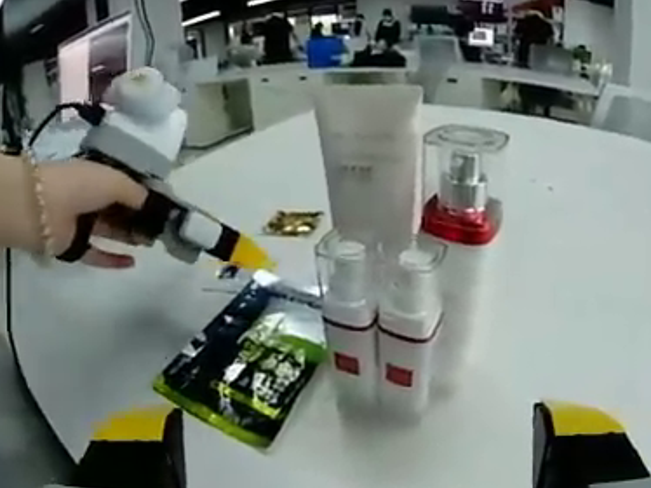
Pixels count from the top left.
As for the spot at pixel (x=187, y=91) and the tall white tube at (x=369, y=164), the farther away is the spot at pixel (x=187, y=91).
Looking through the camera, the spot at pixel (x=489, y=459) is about 18 cm away.
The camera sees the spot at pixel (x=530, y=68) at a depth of 285 cm.
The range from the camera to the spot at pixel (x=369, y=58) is 251 cm.
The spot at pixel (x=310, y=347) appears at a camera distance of 27 cm.
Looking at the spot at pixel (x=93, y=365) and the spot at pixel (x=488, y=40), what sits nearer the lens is the spot at pixel (x=93, y=365).
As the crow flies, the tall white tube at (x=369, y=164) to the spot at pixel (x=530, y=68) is 367 cm.
